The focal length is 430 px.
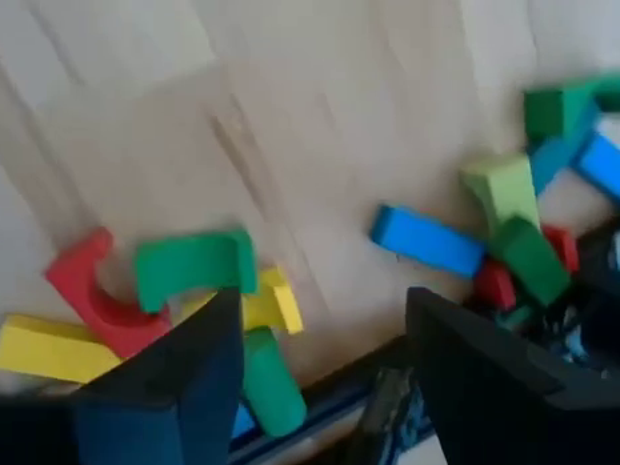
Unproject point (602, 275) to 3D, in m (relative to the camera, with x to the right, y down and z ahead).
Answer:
(0.182, 0.027, 0.276)

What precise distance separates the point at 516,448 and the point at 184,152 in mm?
206

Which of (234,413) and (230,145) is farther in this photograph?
(230,145)

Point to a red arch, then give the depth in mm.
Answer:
(94, 295), 221 mm

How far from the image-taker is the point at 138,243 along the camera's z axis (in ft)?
0.775

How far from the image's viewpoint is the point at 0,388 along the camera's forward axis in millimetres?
235

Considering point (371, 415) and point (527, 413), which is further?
point (371, 415)

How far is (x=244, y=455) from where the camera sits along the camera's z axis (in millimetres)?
272

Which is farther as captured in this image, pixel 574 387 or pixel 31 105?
pixel 31 105

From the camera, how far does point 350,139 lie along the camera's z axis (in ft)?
0.832

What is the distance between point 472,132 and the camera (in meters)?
0.274

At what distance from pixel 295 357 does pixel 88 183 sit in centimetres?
16.2

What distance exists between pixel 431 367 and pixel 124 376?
6.4cm

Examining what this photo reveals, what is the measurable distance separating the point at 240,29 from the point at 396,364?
0.715ft

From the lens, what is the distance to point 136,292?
0.243 metres

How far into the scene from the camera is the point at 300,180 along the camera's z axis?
25.2cm

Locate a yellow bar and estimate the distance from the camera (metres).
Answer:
(52,348), 0.225 metres

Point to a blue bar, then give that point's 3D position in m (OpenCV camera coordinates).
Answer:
(426,241), at (0.071, 0.006, 0.270)

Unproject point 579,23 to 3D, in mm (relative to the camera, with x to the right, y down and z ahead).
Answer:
(167, -130, 274)

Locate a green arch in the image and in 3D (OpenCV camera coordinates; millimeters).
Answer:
(192,265), at (-63, 18, 233)

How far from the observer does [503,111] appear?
27.6 centimetres
